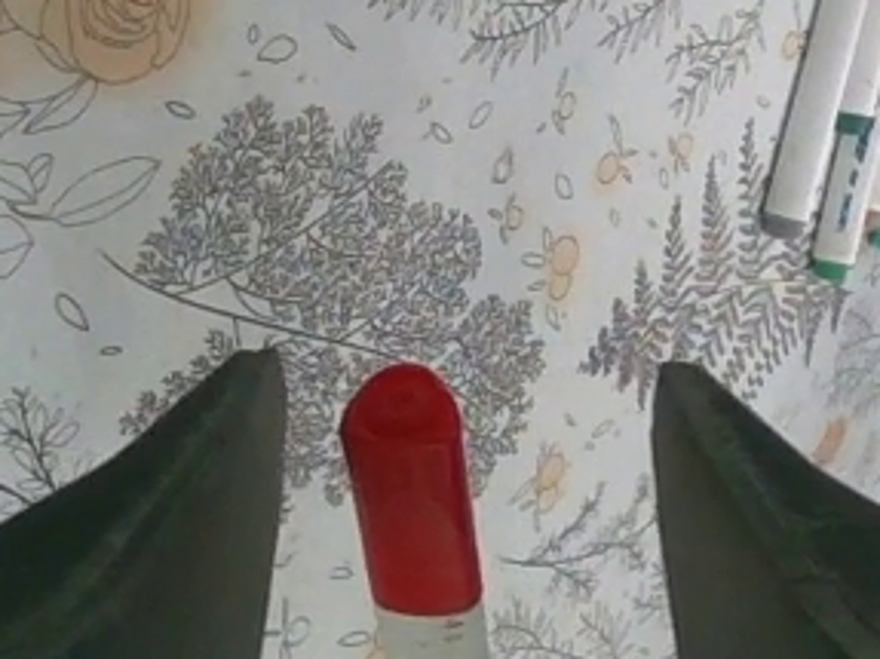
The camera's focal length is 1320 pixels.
Jaw opening for the red cap? A rough figure will do.
The width of the red cap is 12 millimeters.

Would you say the red cap or the white pen at (789, 203) is farther from the camera?
Checking the red cap against the white pen at (789, 203), the farther from the camera turns out to be the white pen.

